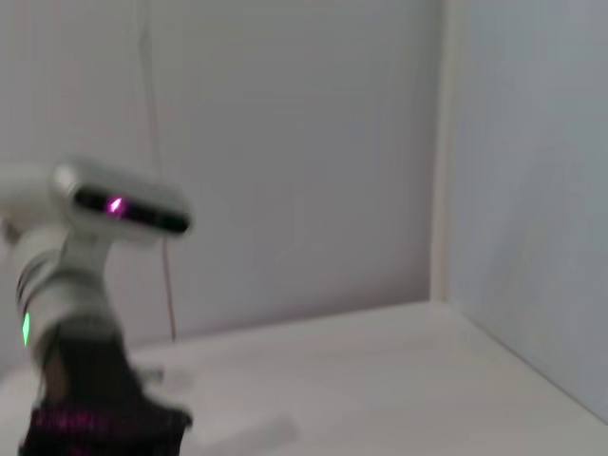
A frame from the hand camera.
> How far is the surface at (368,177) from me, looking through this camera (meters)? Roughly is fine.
Looking through the camera, the surface at (368,177) is about 0.77 m away.
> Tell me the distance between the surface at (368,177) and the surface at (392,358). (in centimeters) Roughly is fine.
The 3D distance between the surface at (368,177) and the surface at (392,358) comes to 24 cm.
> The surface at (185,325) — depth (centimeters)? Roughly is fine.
The camera is separated from the surface at (185,325) by 76 cm.
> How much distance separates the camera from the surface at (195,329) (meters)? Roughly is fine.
Seen from the camera, the surface at (195,329) lies at a depth of 0.77 m.
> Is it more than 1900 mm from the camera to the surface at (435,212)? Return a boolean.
false
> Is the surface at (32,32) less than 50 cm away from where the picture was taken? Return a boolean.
false
